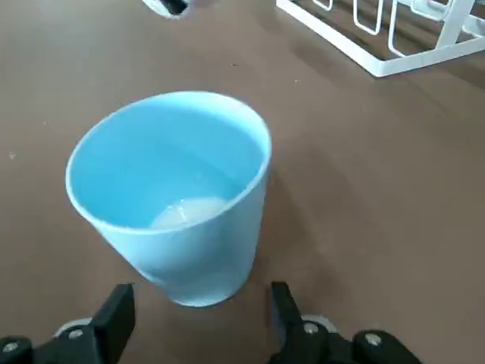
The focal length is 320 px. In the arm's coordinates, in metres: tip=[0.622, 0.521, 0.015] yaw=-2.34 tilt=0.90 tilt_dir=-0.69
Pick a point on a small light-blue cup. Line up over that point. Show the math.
Small light-blue cup: at (168, 148)
Where the gripper would land: (205, 293)
Offset right in the image ≈ -0.011 m
Offset up in the image ≈ 0.048 m
Image right, in the arm's axes = (cos(yaw), sin(yaw)) = (cos(-2.34), sin(-2.34)) = (-0.696, -0.718)
Image up, in the arm's axes = (-sin(yaw), cos(yaw)) = (0.718, -0.696)
Move = offset right * image right + offset up * image up = -0.011 * (-0.696, -0.718) + 0.048 * (0.718, -0.696) = (0.042, -0.026) m
Goal = tip + move = (0.622, 0.521) + (0.042, -0.026) = (0.664, 0.495) m
Length of the move = sqrt(0.042^2 + (-0.026)^2) = 0.049 m
Lined up before the move (within 0.02 m)? 0.049 >= 0.02, so no
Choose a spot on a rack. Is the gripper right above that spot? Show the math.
Rack: at (454, 16)
Where the gripper would land: (205, 293)
Offset right in the image ≈ 0.209 m
Offset up in the image ≈ 0.212 m
Image right, in the arm's axes = (cos(yaw), sin(yaw)) = (cos(-2.34), sin(-2.34)) = (-0.696, -0.718)
Image up, in the arm's axes = (-sin(yaw), cos(yaw)) = (0.718, -0.696)
Move = offset right * image right + offset up * image up = 0.209 * (-0.696, -0.718) + 0.212 * (0.718, -0.696) = (0.007, -0.298) m
Goal = tip + move = (0.622, 0.521) + (0.007, -0.298) = (0.629, 0.223) m
Length of the move = sqrt(0.007^2 + (-0.298)^2) = 0.298 m
Lined up (within 0.02 m)? 0.298 >= 0.02, so no
